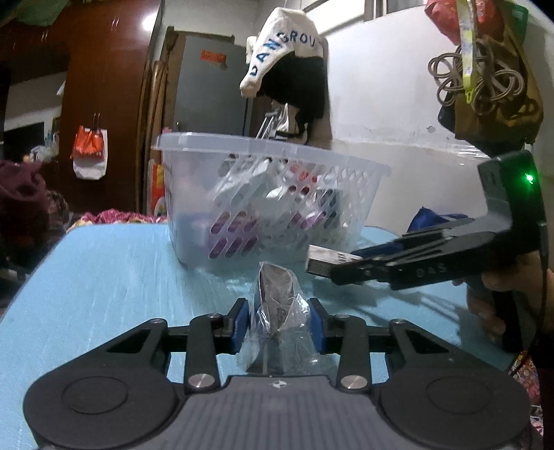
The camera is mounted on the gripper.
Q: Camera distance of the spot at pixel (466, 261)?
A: Its depth is about 13.2 cm.
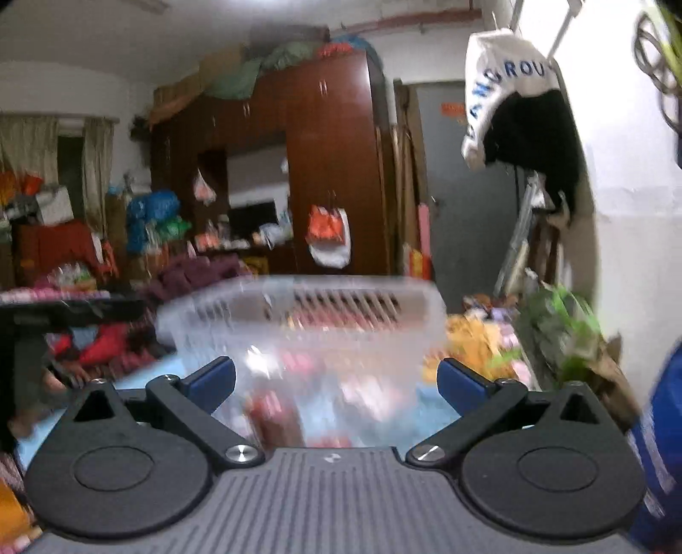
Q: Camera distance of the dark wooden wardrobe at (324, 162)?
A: Its depth is about 240.7 cm.
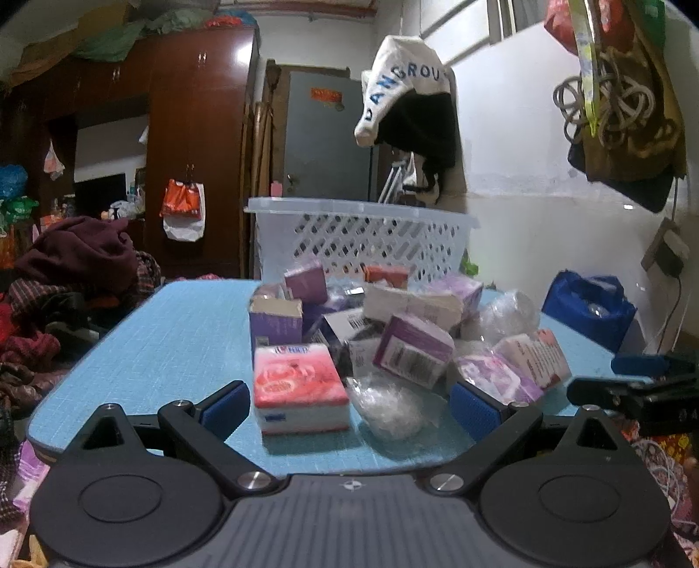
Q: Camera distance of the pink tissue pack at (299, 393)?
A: Its depth is about 17.2 cm.
